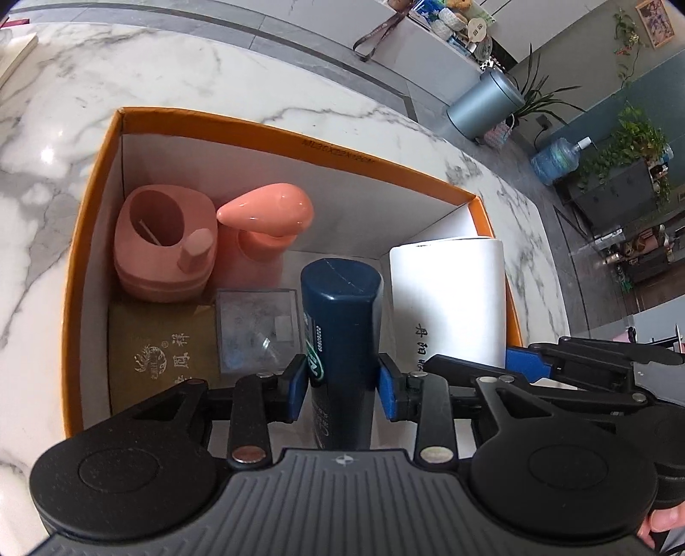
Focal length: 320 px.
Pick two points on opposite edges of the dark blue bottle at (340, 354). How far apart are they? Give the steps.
True size ≈ 2.6 cm
Edges: (306, 354), (378, 354)
Size in the image = 378 - 306 = 72 px
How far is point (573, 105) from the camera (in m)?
1.591
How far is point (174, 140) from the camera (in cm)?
10.7
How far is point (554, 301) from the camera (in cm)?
49.3
